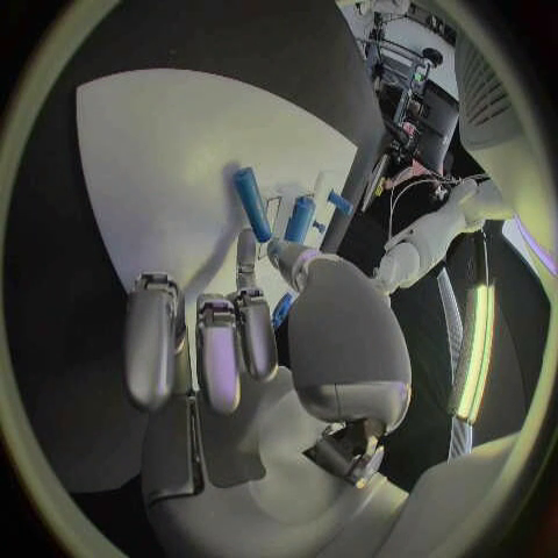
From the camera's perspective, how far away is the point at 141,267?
0.07 meters

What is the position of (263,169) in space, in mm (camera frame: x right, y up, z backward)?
(-9, 72, -116)

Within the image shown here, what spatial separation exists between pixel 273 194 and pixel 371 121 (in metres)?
0.35

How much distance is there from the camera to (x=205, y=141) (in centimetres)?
7.1

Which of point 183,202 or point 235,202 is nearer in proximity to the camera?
point 183,202

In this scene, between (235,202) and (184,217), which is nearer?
(184,217)

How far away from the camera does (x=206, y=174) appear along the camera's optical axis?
8.3 centimetres

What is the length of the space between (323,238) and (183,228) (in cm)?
37.0

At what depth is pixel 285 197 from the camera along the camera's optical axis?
13.6cm

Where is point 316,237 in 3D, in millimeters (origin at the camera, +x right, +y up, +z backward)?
(90, 70, -325)

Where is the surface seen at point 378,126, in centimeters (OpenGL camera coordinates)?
(30.2, 35.6, -31.1)

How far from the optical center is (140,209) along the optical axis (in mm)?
61

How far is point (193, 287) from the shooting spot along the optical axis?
12.1cm

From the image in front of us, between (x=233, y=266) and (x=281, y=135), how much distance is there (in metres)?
0.11

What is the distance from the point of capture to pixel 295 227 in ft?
0.52

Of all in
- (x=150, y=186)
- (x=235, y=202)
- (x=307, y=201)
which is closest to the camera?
(x=150, y=186)

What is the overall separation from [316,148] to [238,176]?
12.0 cm

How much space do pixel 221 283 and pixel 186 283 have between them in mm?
40

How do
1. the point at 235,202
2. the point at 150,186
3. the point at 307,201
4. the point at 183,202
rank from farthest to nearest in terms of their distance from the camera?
1. the point at 307,201
2. the point at 235,202
3. the point at 183,202
4. the point at 150,186

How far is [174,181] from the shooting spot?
7.0 cm

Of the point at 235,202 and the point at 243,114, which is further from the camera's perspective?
the point at 235,202

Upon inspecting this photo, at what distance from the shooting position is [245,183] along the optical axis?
0.09 m

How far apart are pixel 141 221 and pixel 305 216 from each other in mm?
139
